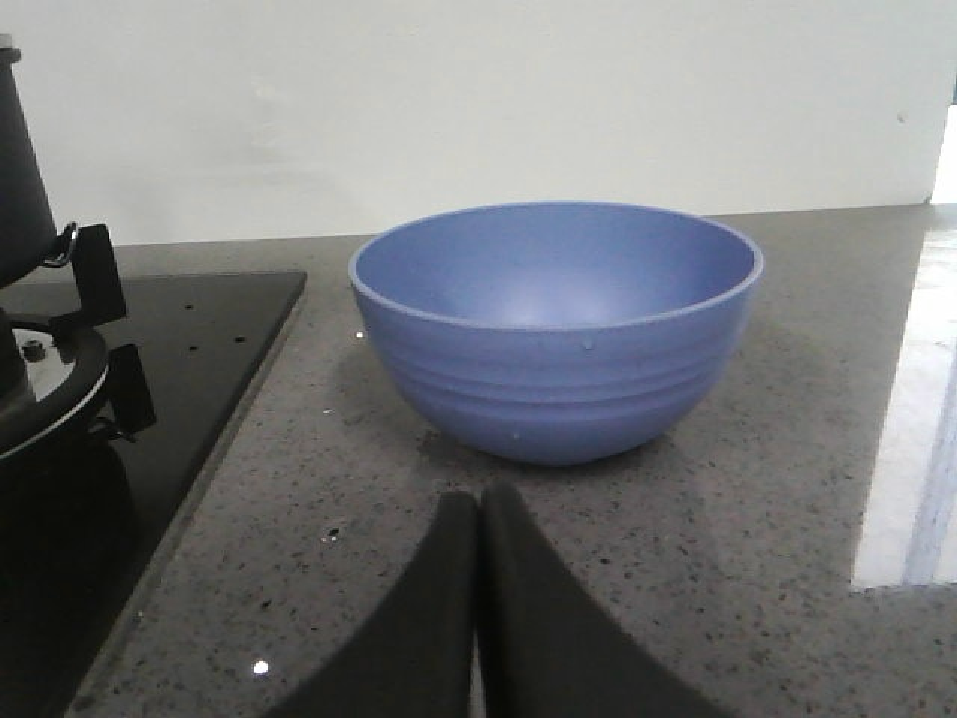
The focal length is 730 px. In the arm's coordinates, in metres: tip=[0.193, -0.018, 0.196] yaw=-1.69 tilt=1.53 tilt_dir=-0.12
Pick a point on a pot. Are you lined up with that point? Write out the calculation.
Pot: pixel (15, 166)
Where the gripper would land if lowered vertically: below the image
Gap right in the image ~ -0.181 m
Gap up in the image ~ 0.204 m
Image right, in the arm's axes = (cos(yaw), sin(yaw)) = (cos(-1.69), sin(-1.69)) = (-0.119, -0.993)
Image up, in the arm's axes = (-sin(yaw), cos(yaw)) = (0.993, -0.119)
Move = gap right * image right + gap up * image up = -0.181 * (-0.119, -0.993) + 0.204 * (0.993, -0.119) = (0.224, 0.155) m
New position = tip + move = (0.193, -0.018) + (0.224, 0.155) = (0.417, 0.137) m
Distance to move = sqrt(0.224**2 + 0.155**2) = 0.272 m
Lined up (within 0.02 m)? 0.272 >= 0.02, so no
